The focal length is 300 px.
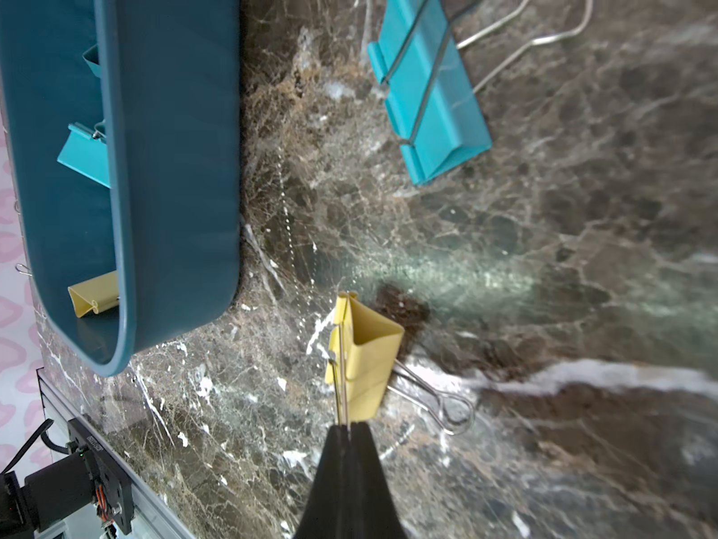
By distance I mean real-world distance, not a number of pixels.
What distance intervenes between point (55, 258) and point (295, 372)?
0.636 feet

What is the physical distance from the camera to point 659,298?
85mm

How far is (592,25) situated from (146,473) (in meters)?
0.449

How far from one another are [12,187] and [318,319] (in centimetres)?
72.3

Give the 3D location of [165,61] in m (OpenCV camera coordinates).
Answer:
(-0.075, -0.075, 0.113)

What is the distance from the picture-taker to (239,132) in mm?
156

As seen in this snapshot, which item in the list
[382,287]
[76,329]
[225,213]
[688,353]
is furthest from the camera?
[76,329]

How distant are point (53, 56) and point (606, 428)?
34.0 cm

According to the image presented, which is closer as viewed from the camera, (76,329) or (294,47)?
(294,47)

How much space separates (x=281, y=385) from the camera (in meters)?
0.173

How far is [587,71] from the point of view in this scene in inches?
3.41

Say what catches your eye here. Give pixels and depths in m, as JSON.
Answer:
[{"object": "yellow binder clip", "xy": [366, 355], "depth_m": 0.109}]

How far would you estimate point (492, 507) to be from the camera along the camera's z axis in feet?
0.382

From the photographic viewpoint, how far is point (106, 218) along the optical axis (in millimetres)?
223

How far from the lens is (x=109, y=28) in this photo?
0.310 ft

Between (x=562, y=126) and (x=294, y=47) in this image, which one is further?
(x=294, y=47)

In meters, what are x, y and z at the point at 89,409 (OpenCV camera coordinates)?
(-0.372, 0.180, 0.395)

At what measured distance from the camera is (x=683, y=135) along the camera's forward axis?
0.079 m
